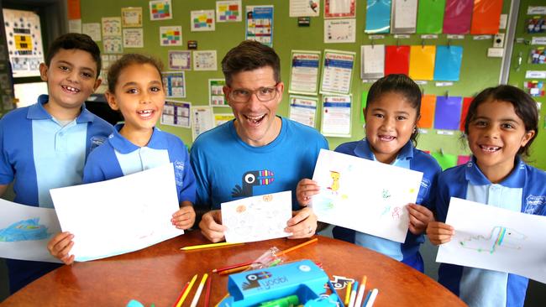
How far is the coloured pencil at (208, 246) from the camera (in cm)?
134.8
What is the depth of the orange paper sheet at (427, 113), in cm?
348.8
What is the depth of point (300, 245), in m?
1.336
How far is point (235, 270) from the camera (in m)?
1.174
